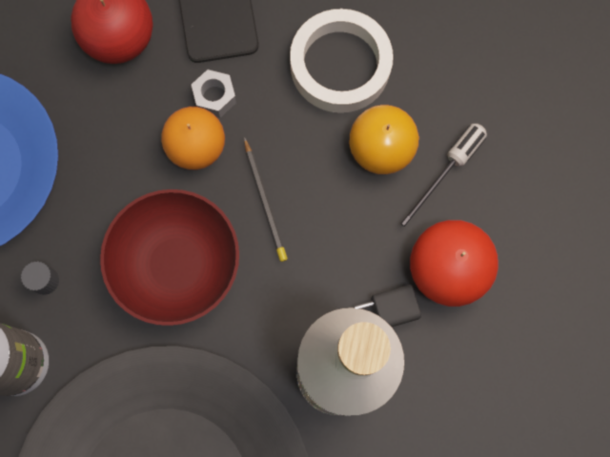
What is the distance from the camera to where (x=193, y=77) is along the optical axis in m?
0.83

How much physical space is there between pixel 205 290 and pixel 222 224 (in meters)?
0.07

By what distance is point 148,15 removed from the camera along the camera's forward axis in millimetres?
791

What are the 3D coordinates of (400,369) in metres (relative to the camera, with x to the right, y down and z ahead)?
(0.068, 0.100, 0.576)

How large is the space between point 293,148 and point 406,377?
24.9cm

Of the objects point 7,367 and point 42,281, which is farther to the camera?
point 42,281

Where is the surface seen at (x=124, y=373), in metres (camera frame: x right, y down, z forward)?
(-0.166, 0.133, 0.748)

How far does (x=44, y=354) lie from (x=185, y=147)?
0.760 ft

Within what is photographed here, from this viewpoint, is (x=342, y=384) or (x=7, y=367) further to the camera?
(x=7, y=367)

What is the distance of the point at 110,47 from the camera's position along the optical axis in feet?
2.55

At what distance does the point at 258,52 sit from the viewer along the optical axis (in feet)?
2.74

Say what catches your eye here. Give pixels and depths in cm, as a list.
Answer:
- pencil [265, 203]: 79.3 cm
- screwdriver [457, 158]: 79.4 cm

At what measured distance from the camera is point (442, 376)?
76.5cm

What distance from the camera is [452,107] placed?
82.5cm

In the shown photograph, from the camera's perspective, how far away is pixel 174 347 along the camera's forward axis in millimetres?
751

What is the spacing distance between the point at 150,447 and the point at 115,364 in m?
0.08

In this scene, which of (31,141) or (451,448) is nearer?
(451,448)

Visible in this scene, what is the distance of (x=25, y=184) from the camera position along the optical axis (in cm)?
79.3
